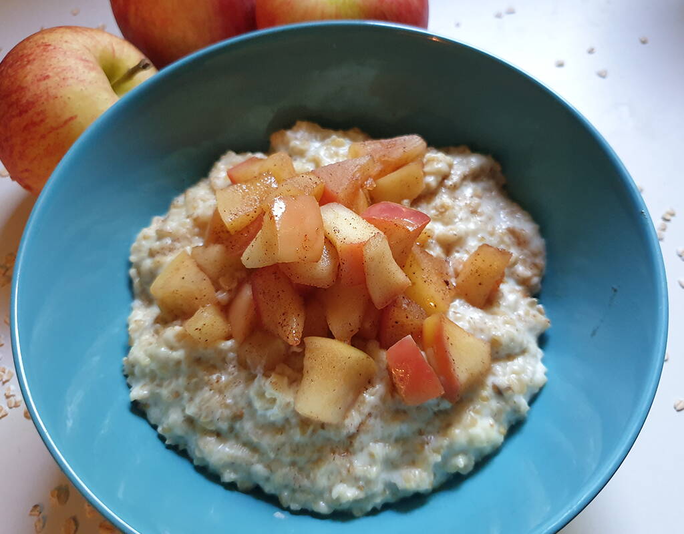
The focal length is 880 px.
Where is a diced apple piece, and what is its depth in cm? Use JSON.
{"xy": [332, 378], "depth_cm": 24.7}
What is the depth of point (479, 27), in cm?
37.4
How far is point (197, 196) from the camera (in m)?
0.291
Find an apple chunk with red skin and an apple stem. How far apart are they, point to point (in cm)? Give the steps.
Apple chunk with red skin: pixel (455, 356), depth ~ 24.9 cm
Apple stem: pixel (131, 73), depth ~ 31.3 cm
Difference across the image ~ 14.2 cm
Depth difference = 31.3 - 24.9 = 6.4 cm
Straight-line distance = sqrt(difference across the image**2 + depth difference**2) = sqrt(14.2**2 + 6.4**2) = 15.6 cm
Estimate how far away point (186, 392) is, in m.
0.261
